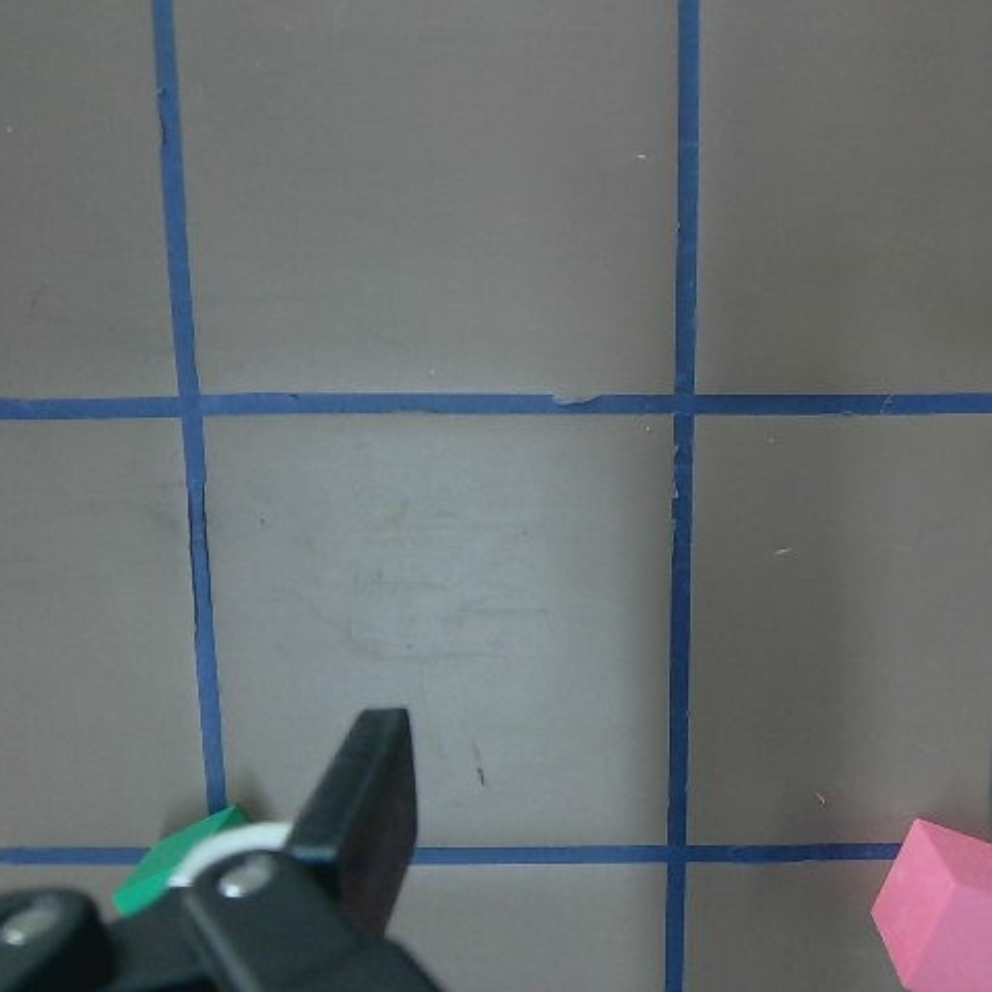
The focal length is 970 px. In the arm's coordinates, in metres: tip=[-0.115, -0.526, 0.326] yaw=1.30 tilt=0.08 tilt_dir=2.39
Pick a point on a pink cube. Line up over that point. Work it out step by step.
Pink cube: pixel (962, 928)
Where the gripper would land: (646, 484)
Error right in the picture ≈ 0.141 m
Error up in the picture ≈ -0.204 m
Picture right, in the arm's axes = (cos(yaw), sin(yaw)) = (cos(1.30), sin(1.30)) = (0.267, 0.964)
Picture up, in the arm's axes = (-sin(yaw), cos(yaw)) = (-0.964, 0.267)
Move = error right × picture right + error up × picture up = 0.141 × (0.267, 0.964) + (-0.204) × (-0.964, 0.267) = (0.234, 0.081) m
Target = tip + move = (-0.115, -0.526) + (0.234, 0.081) = (0.119, -0.445) m
Length of the move = √(0.234² + 0.081²) = 0.248 m
Lined up to begin with (within 0.02 m)? 0.248 ≥ 0.02, so no
